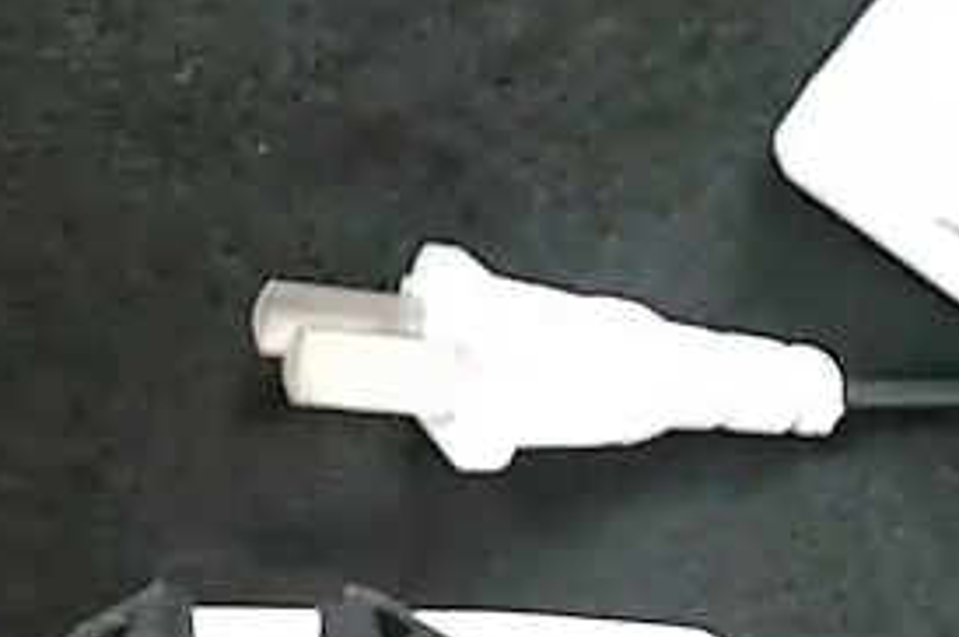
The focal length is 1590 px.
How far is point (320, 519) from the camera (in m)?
0.14
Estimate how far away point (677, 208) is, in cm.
14.7
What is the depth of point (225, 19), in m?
0.14
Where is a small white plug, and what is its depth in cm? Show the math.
Location: (495, 362)
Endpoints: (256, 301), (710, 429)
Apparent size = sqrt((710 - 256)^2 + (429 - 301)^2) = 472 px
Actual size ≈ 4.1 cm
Distance = focal length * actual size / apparent size = 1590 * 4.1 / 472 = 13.8 cm
